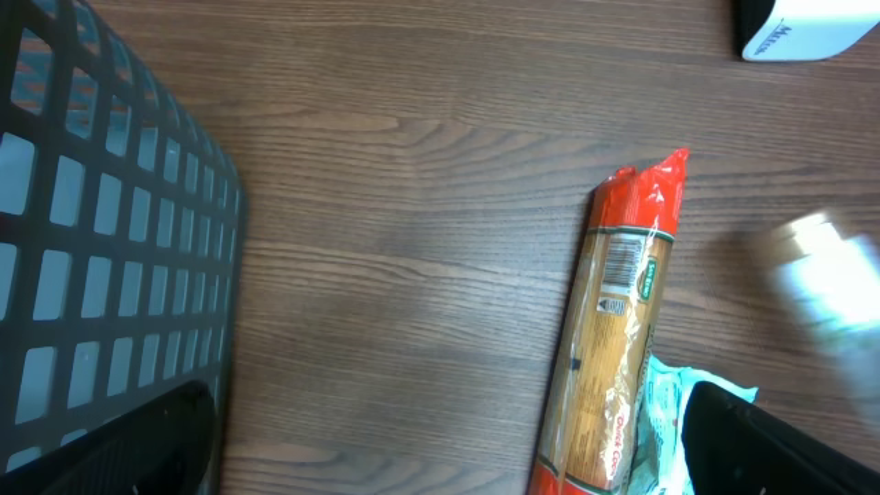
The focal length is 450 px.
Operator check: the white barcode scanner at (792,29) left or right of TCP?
Hmm, right.
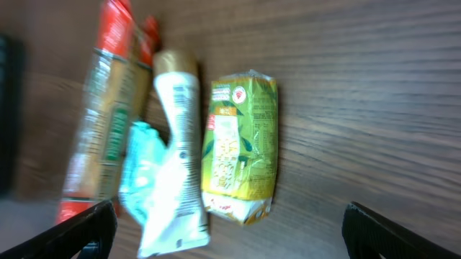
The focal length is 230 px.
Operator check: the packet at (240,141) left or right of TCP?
Hmm, right.
